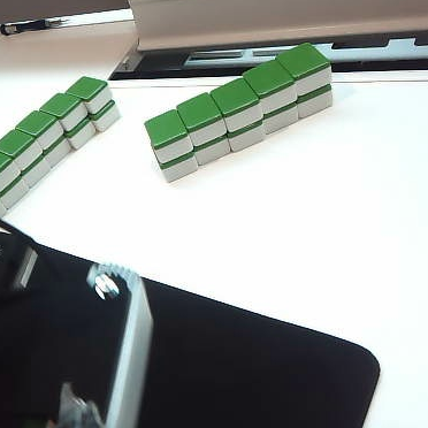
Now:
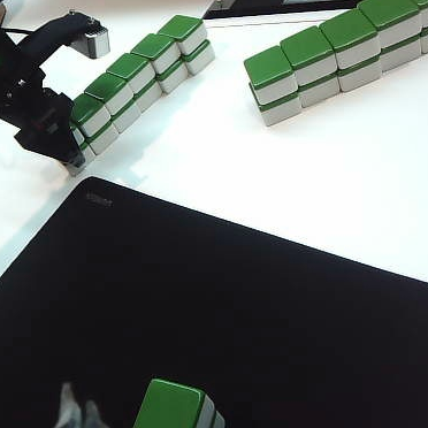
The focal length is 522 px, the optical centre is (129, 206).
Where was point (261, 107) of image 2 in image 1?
[162, 165]
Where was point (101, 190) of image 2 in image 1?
[10, 246]
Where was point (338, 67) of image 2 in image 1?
[228, 130]
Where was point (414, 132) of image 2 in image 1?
[294, 189]
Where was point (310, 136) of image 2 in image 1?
[205, 192]
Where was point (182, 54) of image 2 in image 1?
[89, 113]
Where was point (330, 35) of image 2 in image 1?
[220, 101]
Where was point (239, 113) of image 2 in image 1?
[142, 169]
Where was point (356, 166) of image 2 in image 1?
[245, 220]
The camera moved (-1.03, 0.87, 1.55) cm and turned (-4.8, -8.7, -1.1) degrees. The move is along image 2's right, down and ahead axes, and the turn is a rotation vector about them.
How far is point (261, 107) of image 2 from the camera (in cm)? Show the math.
In image 1: (162, 165)
Lens distortion: small
Without the rotation = (162, 165) rotated by (4.8, 8.7, 1.1) degrees = (245, 121)
Shift in x = 245 − 261 = -16 px
Pixels from centre = 245 − 129 = 116 px
Depth = (focal length × move right − pixels from centre × move ahead) / shift = (522 × (-1.03) − 116 × 1.55) / (-16) = (-537.66 − 179.8) / (-16) = -717.46 / (-16) = 44.8 cm
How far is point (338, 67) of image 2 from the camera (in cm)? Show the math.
In image 1: (228, 130)
Lens distortion: small
Without the rotation = (228, 130) rotated by (4.8, 8.7, 1.1) degrees = (318, 83)
Shift in x = 318 − 338 = -20 px
Pixels from centre = 318 − 129 = 189 px
Depth = (focal length × move right − pixels from centre × move ahead) / shift = (522 × (-1.03) − 189 × 1.55) / (-20) = (-537.66 − 292.95) / (-20) = -830.61 / (-20) = 41.5 cm
